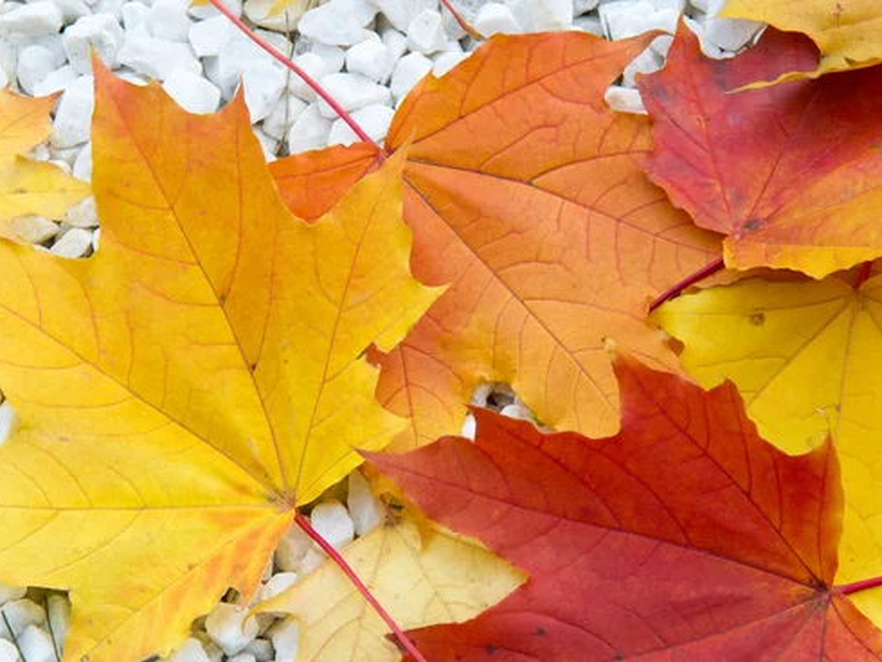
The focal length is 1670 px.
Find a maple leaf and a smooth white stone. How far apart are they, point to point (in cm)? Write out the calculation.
Maple leaf: pixel (524, 231), depth: about 38.7 cm
Smooth white stone: pixel (157, 56), depth: about 41.4 cm
Offset across the image: about 10.1 cm
Depth offset = 41.4 - 38.7 = 2.7 cm
Total distance = sqrt(offset across the image^2 + depth offset^2) = sqrt(10.1^2 + 2.7^2) = 10.5 cm
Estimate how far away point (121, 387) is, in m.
0.36
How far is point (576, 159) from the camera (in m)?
0.39
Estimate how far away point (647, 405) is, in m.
0.35
